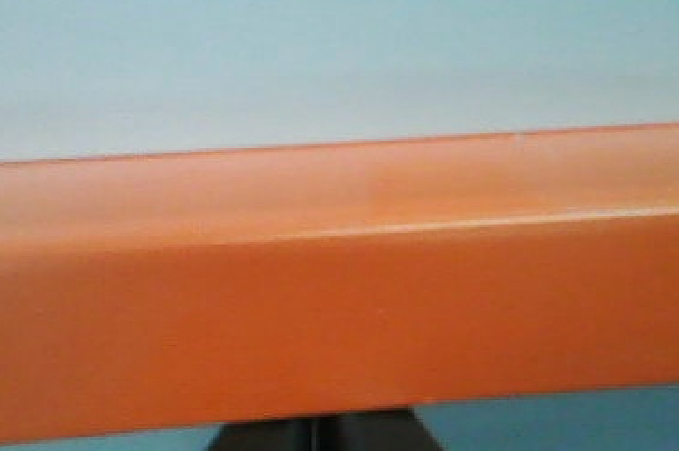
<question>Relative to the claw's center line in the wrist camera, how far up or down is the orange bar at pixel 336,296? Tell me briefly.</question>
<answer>Around 2.8 cm up, I think.</answer>
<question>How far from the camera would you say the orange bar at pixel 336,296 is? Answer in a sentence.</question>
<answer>It's 8.8 cm away.</answer>
